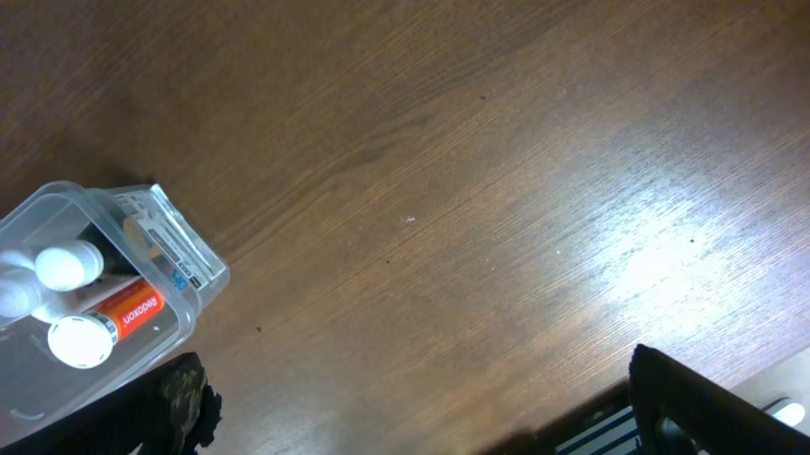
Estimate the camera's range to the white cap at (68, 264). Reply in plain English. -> By my estimate, the white cap at (68, 264) is 25.3 cm from the camera.
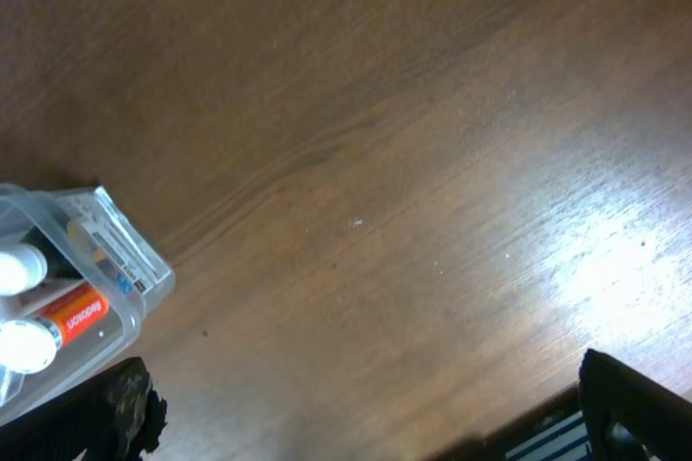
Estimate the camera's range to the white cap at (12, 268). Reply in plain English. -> By my estimate, the white cap at (12, 268) is 25.2 cm from the camera.
